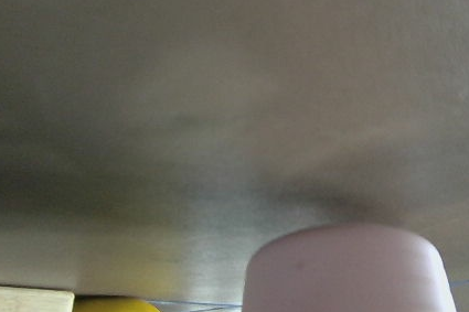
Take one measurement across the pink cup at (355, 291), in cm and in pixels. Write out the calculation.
Real size ~ 5.2 cm
Edge pixels: (245, 291), (449, 291)
Size in pixels = 449 - 245 = 204 px
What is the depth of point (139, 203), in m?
0.129
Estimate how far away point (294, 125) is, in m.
0.089
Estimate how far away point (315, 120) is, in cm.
8.7
